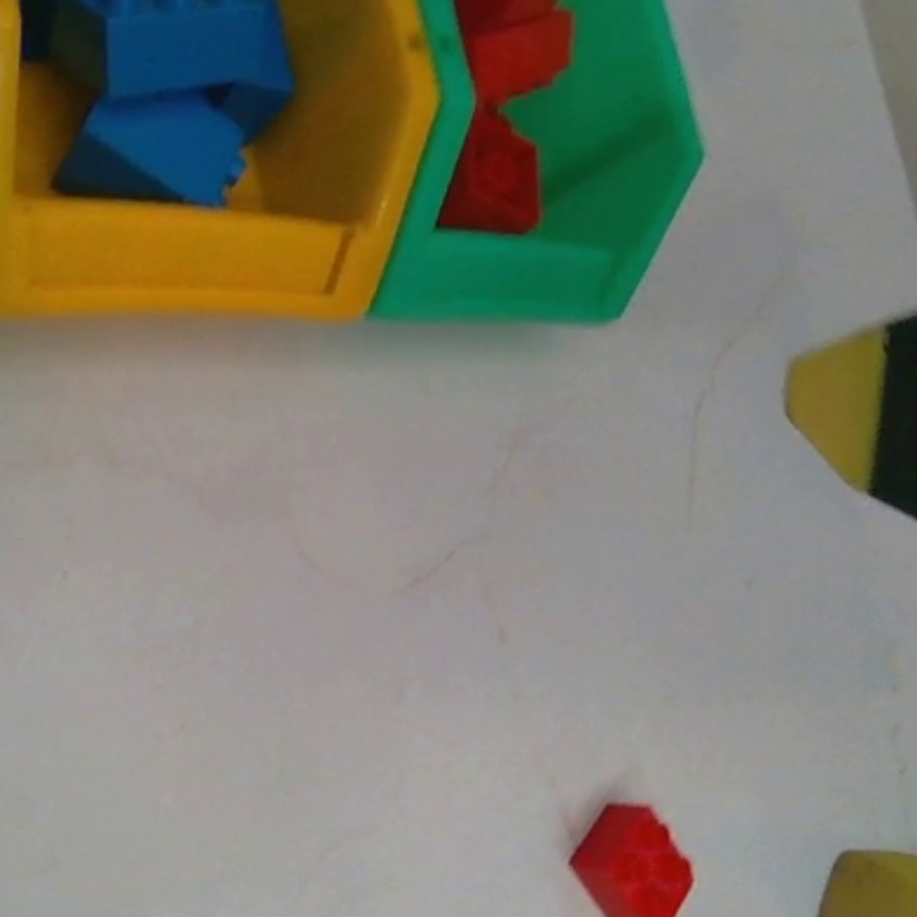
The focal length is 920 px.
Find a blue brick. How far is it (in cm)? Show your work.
Pixel: (167, 150)
Opposite edges: (79, 139), (240, 151)
Size in pixels = √((240 - 79)² + (151 - 139)²) = 161 px
Real size ≈ 4.5 cm
Distance = focal length × real size / size in pixels = 920 × 4.5 / 161 = 25.7 cm
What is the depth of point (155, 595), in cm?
26.0
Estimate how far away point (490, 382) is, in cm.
34.8
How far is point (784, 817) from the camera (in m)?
0.40
